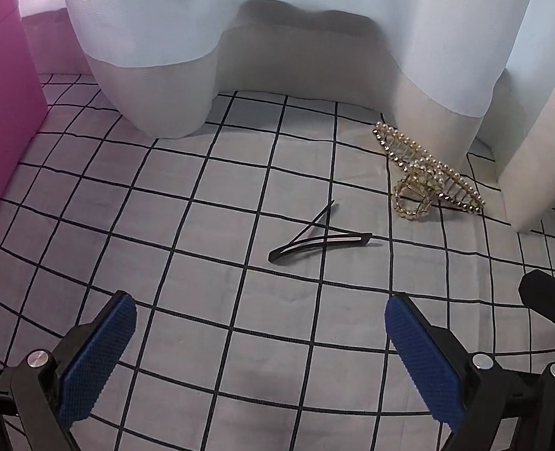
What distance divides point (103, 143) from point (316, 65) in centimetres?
19.8

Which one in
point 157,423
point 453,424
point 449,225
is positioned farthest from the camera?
point 449,225

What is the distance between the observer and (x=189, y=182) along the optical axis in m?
0.216

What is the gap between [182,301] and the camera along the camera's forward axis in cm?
17.6

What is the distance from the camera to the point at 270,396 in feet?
0.511

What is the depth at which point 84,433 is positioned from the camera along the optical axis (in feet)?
0.415

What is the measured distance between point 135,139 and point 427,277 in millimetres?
248

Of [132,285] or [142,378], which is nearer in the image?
[142,378]

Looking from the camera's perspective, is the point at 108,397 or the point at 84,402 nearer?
the point at 84,402

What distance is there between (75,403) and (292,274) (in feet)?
0.483

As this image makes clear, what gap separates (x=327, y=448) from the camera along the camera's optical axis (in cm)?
14.2

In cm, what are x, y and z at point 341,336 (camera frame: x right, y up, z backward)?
(3.9, -6.6, -17.6)

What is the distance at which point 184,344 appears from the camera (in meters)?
0.164

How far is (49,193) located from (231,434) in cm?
21.6

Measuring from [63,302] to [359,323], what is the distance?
7.43 inches

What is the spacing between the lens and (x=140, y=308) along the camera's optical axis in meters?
0.170

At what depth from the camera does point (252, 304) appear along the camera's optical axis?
0.181 metres

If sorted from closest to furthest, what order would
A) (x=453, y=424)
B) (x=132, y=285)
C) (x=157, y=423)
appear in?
(x=453, y=424)
(x=157, y=423)
(x=132, y=285)

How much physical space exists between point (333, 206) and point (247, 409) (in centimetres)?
14.4

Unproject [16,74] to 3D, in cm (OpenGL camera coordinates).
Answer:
(-21.5, 12.2, -16.5)

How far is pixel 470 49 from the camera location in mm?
144

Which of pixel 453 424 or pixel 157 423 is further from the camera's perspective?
pixel 157 423

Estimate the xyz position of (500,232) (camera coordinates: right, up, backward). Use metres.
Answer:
(0.198, -0.010, -0.225)
